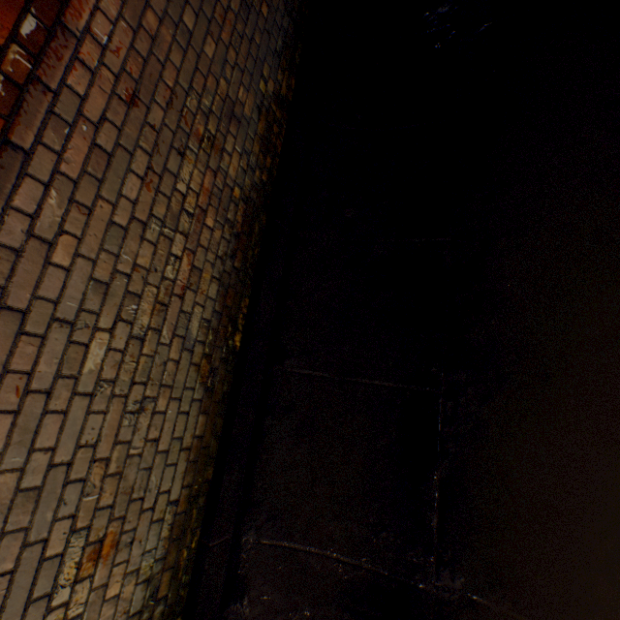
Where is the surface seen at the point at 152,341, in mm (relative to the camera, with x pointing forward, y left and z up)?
(1809, 918, -184)

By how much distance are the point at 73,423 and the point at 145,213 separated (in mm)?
1132

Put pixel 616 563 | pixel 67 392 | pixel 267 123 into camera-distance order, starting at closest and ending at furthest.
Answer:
1. pixel 67 392
2. pixel 616 563
3. pixel 267 123

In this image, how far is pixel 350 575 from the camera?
217cm

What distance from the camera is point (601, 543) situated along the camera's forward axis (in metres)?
1.81

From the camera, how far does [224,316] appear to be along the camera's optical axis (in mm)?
2334

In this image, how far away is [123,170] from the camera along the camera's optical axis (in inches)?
64.1

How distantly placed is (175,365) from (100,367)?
456 mm

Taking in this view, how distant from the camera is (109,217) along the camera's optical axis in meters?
1.57

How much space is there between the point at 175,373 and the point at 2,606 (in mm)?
1134

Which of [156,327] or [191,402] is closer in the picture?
[156,327]

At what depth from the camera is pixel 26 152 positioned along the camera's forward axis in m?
1.27

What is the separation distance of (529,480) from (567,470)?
0.23 m

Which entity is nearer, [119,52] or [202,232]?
[119,52]

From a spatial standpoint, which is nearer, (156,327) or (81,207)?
(81,207)

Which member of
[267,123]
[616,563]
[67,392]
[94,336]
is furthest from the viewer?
[267,123]

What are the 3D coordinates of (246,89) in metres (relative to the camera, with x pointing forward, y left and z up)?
(2.49, 0.51, 1.77)

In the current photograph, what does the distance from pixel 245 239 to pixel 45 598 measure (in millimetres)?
2277

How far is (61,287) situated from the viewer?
1393 mm

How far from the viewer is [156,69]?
1.78 metres

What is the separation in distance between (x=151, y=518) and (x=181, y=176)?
2.08 meters

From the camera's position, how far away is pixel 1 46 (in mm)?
1186

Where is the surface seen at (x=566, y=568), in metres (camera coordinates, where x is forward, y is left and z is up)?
(1.85, -1.53, -1.54)
